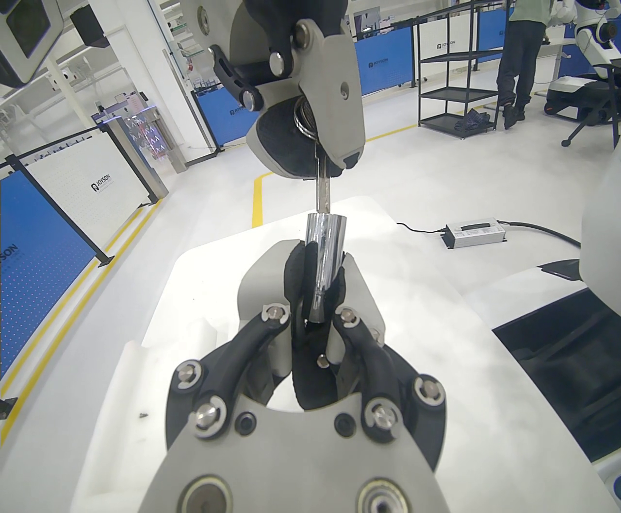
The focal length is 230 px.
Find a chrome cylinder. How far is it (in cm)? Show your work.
Pixel: (324, 229)
Edge pixels: (316, 323), (327, 213)
Apparent span = sqrt((327 - 316)^2 + (323 - 213)^2) = 111 px
True span: about 5.5 cm
Distance from the camera = focal length * true span / apparent span = 230 * 5.5 / 111 = 11.4 cm
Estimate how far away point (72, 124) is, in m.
3.999
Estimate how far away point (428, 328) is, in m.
0.336
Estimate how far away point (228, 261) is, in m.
0.606
